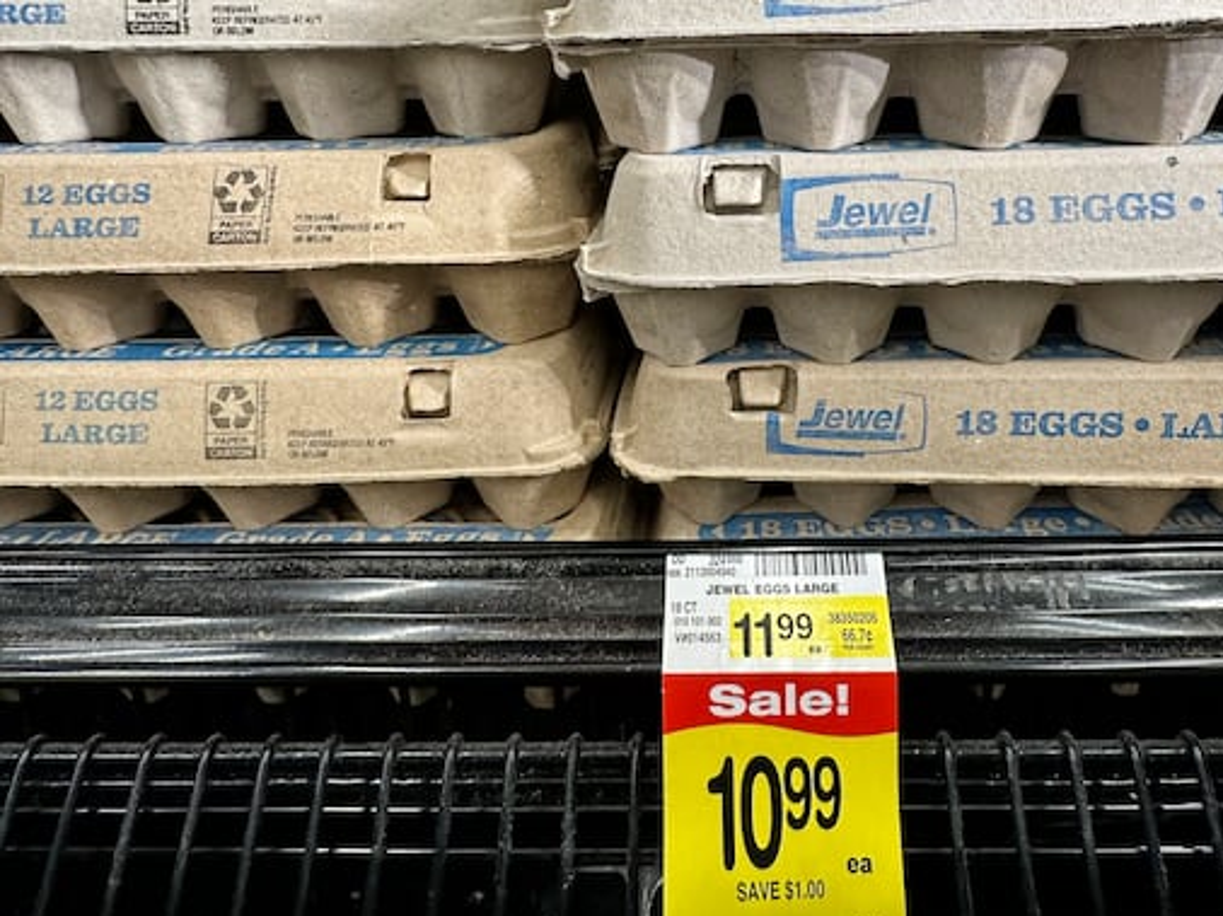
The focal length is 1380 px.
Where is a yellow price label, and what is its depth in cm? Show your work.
Pixel: (781, 837)
Edges: (665, 810), (900, 866)
Span in pixels = sqrt((900 - 665)^2 + (866 - 810)^2) = 242 px
Actual span ≈ 7.1 cm
Depth = focal length * actual span / span in pixels = 1380 * 7.1 / 242 = 40.5 cm
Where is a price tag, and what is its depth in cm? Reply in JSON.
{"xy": [781, 755], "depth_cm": 40.7}
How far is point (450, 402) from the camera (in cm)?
56.0
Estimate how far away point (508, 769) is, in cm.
43.4
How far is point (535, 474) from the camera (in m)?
0.564
